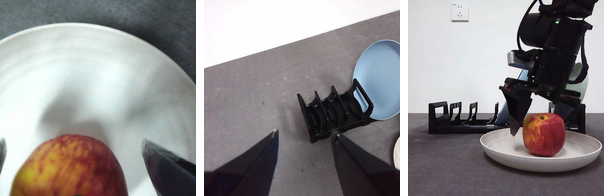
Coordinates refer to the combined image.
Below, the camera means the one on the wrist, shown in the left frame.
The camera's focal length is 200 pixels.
### distance from camera to the apple at column 70, row 175? Reply in plain English.
97 millimeters.

### My fingers vs the apple at column 70, row 175: how far apart, left to right? Reply in plain English.
From here, 2 millimeters to the left.

